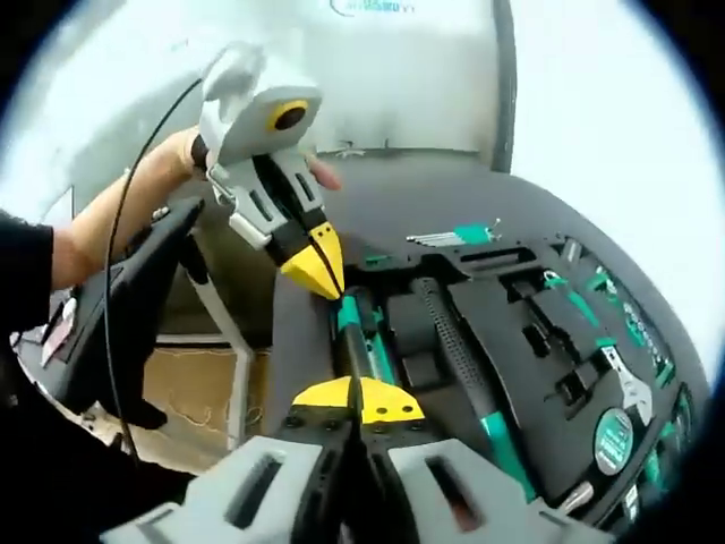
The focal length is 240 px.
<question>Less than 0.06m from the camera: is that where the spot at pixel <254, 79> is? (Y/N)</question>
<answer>N</answer>
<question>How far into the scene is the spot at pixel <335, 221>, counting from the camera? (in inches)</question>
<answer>Estimated at 14.5in.</answer>
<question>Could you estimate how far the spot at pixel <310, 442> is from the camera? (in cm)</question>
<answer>The camera is 5.6cm from the spot at pixel <310, 442>.</answer>
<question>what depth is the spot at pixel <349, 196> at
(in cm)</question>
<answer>Looks like 45.0cm.</answer>
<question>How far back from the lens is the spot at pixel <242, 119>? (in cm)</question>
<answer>That's 10.5cm.</answer>
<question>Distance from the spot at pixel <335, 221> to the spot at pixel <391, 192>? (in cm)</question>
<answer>My estimate is 15.6cm.</answer>
